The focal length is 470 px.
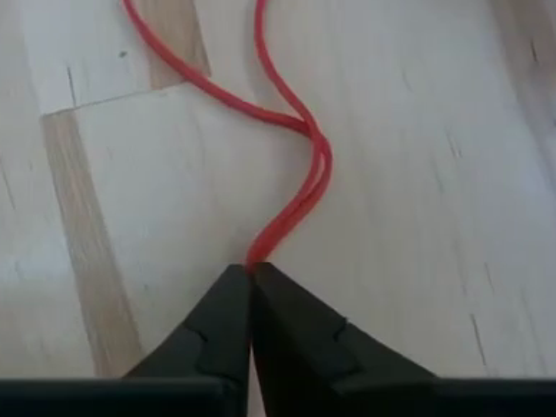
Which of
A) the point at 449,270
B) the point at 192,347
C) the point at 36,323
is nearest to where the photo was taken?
the point at 192,347

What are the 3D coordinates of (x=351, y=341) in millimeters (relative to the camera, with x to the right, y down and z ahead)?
(10, 19, 70)

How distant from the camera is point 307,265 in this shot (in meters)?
0.116

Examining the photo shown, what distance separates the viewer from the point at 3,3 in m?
0.106

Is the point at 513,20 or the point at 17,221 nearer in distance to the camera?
the point at 17,221

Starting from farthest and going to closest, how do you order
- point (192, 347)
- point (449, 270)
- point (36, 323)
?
point (449, 270) > point (36, 323) > point (192, 347)

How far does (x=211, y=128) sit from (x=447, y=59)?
64 mm

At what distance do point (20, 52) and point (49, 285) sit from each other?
5.8cm

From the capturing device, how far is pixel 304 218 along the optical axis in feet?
0.382

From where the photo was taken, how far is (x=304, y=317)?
7.8cm

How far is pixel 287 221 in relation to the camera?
0.115 meters

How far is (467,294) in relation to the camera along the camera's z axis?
123mm

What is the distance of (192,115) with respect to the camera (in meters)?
0.113

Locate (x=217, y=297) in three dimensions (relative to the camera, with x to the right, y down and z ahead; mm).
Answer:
(-11, 16, 84)

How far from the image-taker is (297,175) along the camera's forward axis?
0.383 ft

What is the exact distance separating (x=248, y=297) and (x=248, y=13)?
0.074 meters

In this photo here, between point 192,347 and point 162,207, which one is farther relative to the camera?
point 162,207

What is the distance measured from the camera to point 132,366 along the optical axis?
0.347 ft

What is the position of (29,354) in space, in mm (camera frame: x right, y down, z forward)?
(-58, 34, 101)

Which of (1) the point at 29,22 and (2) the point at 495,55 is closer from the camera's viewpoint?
(1) the point at 29,22

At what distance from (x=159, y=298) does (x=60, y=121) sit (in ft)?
0.163

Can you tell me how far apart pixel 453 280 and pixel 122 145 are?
88 millimetres
